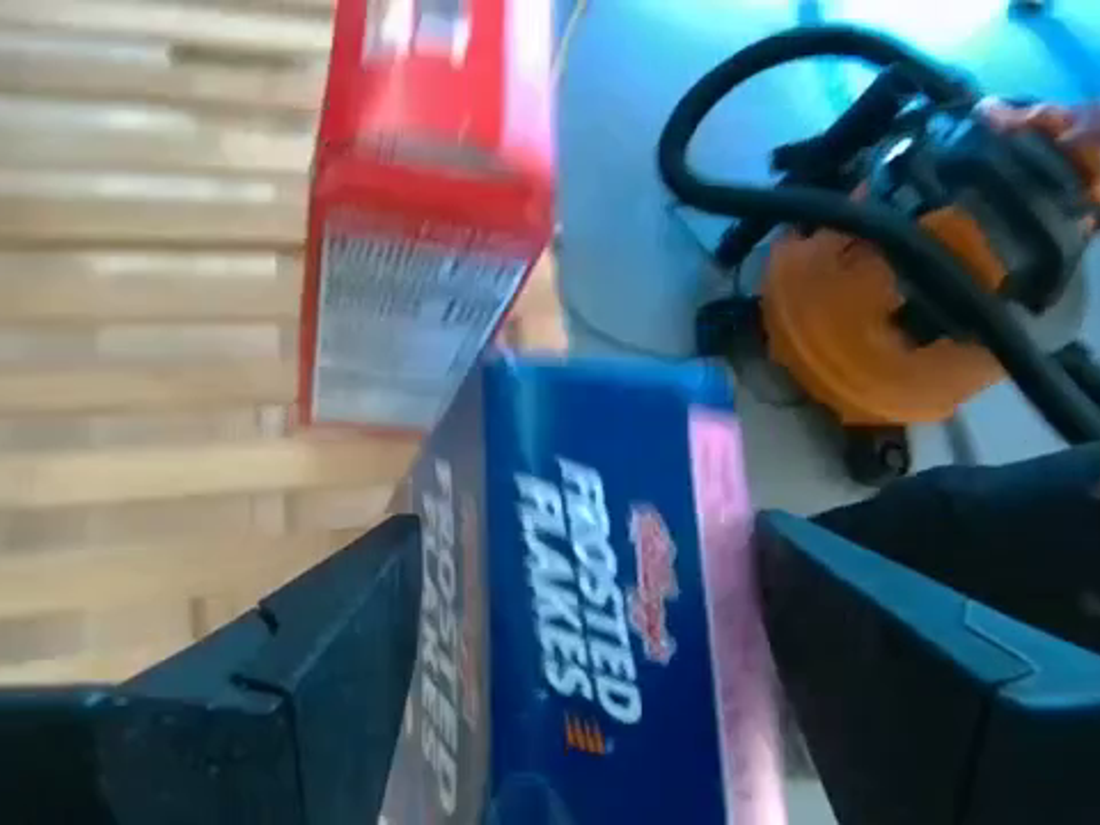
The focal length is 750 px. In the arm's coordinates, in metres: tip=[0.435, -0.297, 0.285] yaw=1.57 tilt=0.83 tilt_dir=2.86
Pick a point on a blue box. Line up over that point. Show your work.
Blue box: pixel (580, 599)
Going straight down, the gripper lands at: (599, 540)
Gap right in the picture ≈ -0.009 m
Gap up in the picture ≈ -0.011 m
Picture right, in the arm's axes = (cos(yaw), sin(yaw)) = (cos(1.57), sin(1.57)) = (0.001, 1.000)
Picture up, in the arm's axes = (-sin(yaw), cos(yaw)) = (-1.000, 0.001)
Move = gap right * picture right + gap up * picture up = -0.009 * (0.001, 1.000) + (-0.011) * (-1.000, 0.001) = (0.011, -0.009) m
New position = tip + move = (0.435, -0.297) + (0.011, -0.009) = (0.446, -0.306) m
Distance to move = sqrt(0.011^2 + (-0.009)^2) = 0.014 m
Lined up already (within 0.02 m)? 0.014 < 0.02, so yes
